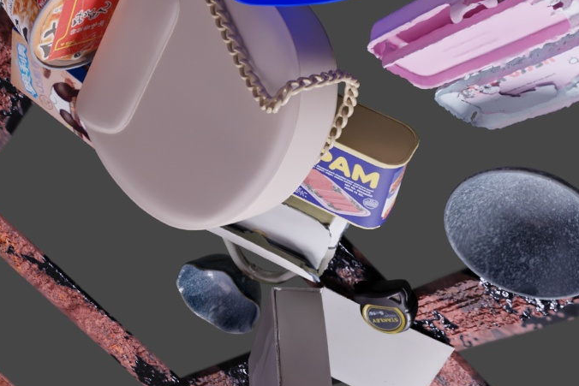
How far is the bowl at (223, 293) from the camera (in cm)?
91.5
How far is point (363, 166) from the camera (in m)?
0.677
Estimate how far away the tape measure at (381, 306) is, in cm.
82.1
